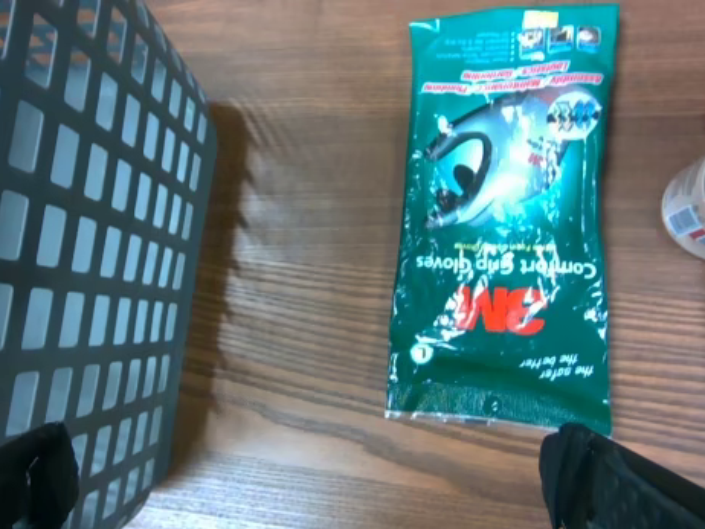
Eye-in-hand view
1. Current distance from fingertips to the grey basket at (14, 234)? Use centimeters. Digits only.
16.2
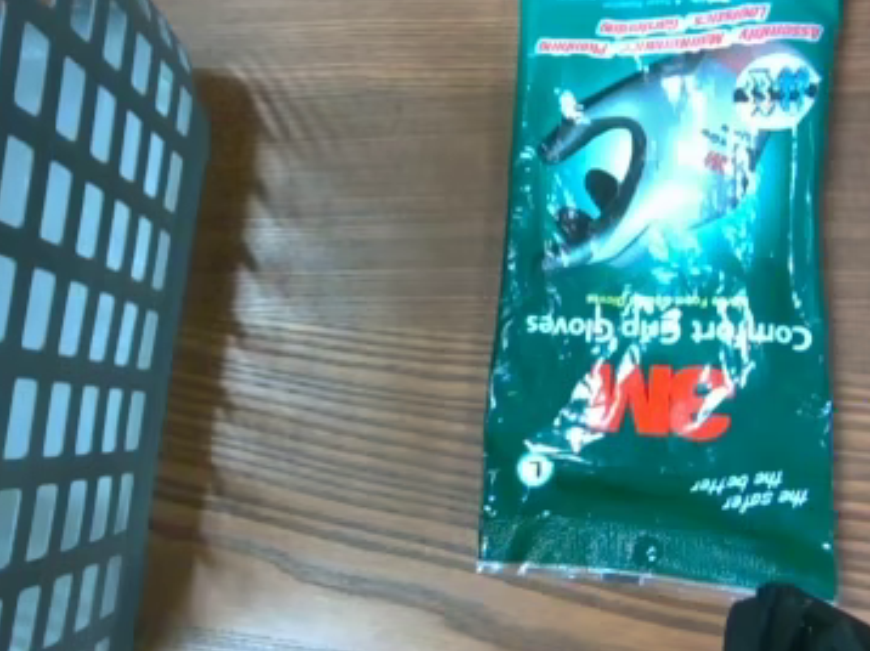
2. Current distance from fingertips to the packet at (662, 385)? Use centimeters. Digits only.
26.8
